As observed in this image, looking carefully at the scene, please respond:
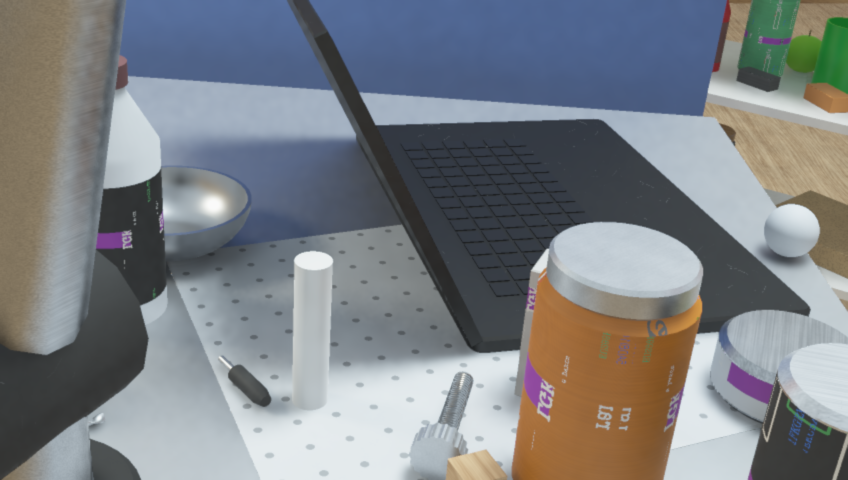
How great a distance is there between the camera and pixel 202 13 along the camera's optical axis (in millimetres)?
1098

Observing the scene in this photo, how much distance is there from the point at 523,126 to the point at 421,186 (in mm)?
177

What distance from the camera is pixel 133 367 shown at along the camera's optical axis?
44.1cm

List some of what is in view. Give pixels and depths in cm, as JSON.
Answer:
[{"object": "cylinder", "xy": [311, 329], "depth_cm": 55.8}, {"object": "laptop", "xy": [525, 202], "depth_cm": 81.7}]

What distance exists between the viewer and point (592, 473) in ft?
1.605

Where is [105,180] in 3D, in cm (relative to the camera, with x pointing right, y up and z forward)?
(-18.1, 3.4, 59.3)

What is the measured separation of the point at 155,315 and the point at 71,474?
227 millimetres

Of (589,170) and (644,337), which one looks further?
(589,170)

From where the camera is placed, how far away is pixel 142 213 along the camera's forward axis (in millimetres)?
615

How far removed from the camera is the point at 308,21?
0.543 metres

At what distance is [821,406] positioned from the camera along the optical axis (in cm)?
41.0

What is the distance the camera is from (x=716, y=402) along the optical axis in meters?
0.618

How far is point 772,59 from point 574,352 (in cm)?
129.3

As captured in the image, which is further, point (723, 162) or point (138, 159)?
point (723, 162)

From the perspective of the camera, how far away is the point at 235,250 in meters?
0.741

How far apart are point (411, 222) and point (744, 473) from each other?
0.226 meters

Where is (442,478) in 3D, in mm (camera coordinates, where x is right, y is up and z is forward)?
(9, -122, 535)

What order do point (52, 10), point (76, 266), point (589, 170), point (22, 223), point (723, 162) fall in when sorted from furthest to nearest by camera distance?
1. point (723, 162)
2. point (589, 170)
3. point (76, 266)
4. point (22, 223)
5. point (52, 10)
